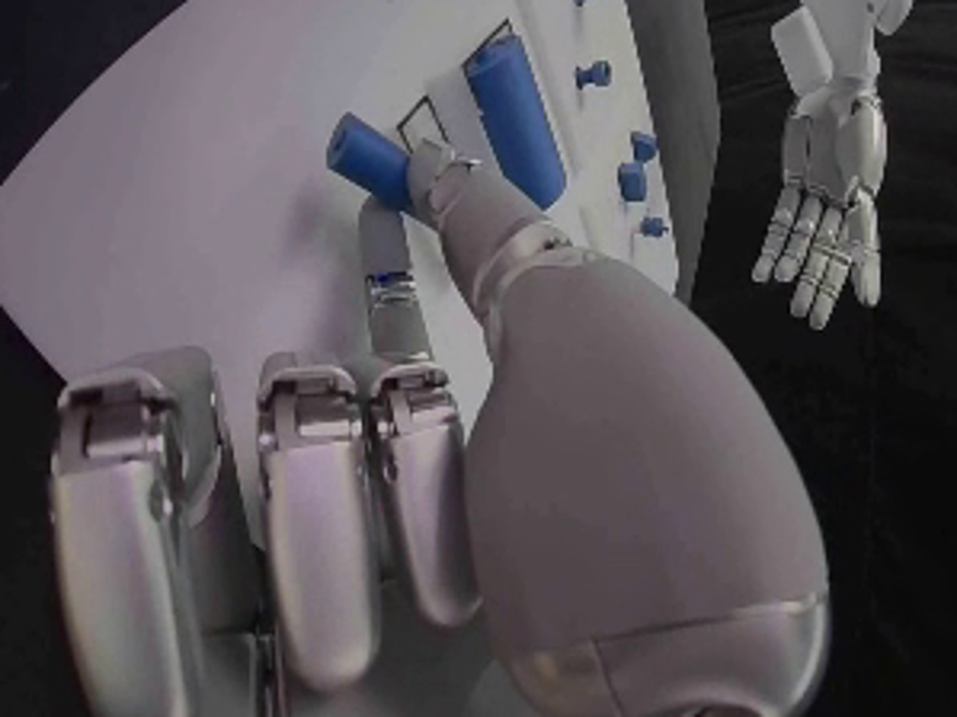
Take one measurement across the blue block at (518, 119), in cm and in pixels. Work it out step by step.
True span ≈ 2.6 cm
Edges: (487, 130), (545, 110)
Apparent span = √((545 − 487)² + (130 − 110)²) = 61 px
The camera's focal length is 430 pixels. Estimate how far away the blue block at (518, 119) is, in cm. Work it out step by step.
Distance = focal length × true span / apparent span = 430 × 2.6 / 61 = 18.3 cm
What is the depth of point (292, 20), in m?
0.124
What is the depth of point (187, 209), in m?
0.105
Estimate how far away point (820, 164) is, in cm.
28.9
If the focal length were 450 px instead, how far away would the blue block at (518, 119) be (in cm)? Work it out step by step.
Distance = focal length × true span / apparent span = 450 × 2.6 / 61 = 19.2 cm
